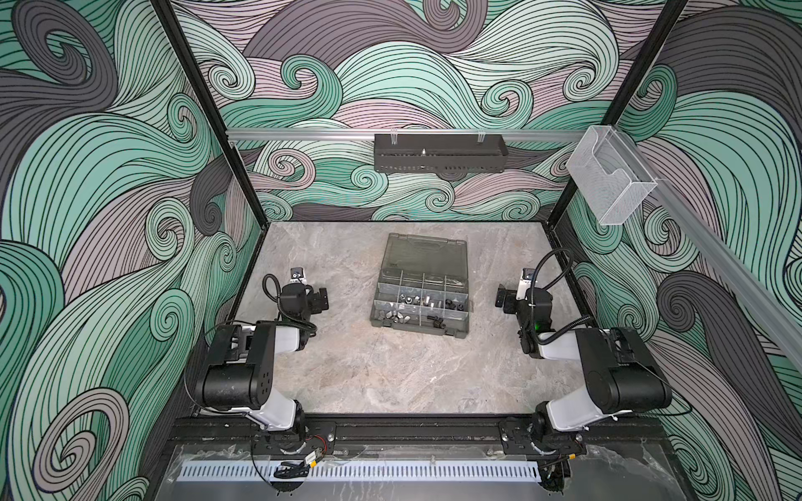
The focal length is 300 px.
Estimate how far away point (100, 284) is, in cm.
58.4
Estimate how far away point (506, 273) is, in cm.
108.4
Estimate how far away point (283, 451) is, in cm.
72.1
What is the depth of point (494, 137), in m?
0.954
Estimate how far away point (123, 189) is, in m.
0.632
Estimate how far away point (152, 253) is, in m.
0.711
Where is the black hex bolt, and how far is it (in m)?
(437, 323), 0.934 m
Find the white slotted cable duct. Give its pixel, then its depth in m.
(313, 470), 0.712 m
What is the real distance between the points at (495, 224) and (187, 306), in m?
1.097
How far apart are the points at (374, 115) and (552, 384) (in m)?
0.942
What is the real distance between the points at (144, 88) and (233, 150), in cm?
31.7
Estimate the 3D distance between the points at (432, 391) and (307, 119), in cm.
88.3
